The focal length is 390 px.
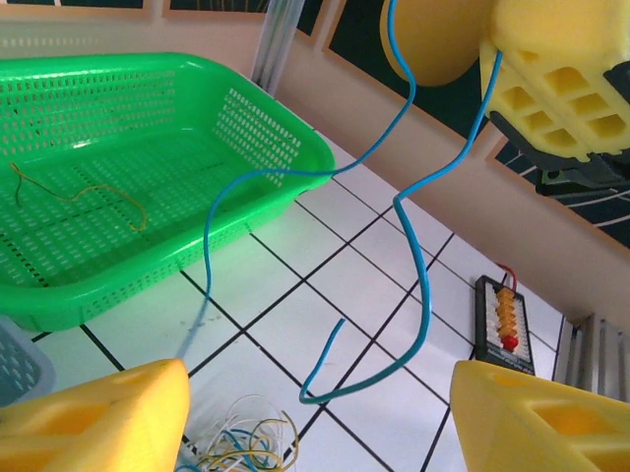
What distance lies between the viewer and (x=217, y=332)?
1.169 feet

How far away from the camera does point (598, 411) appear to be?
0.068 m

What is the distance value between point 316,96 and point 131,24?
13.52 inches

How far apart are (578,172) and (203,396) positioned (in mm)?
296

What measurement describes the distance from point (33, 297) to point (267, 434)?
0.197 meters

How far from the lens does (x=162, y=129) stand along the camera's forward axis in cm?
51.5

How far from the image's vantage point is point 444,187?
0.678 meters

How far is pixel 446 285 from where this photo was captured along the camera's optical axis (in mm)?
529

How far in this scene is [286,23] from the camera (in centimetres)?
70.9

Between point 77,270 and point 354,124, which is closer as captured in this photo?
point 77,270

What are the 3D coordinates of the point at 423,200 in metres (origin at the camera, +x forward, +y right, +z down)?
(0.707, 0.201, -0.069)

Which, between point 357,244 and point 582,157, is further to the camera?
point 357,244

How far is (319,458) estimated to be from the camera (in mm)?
314

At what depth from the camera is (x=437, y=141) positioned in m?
0.656

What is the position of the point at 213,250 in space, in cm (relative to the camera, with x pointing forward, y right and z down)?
(41.2, -10.6, 1.3)

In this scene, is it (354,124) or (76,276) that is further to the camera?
(354,124)

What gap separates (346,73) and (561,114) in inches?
24.61

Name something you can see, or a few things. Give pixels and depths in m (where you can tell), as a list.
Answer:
- thin yellowish wire [82, 192]
- green basket [285, 162]: 0.496 m
- black terminal block [504, 315]: 0.493 m
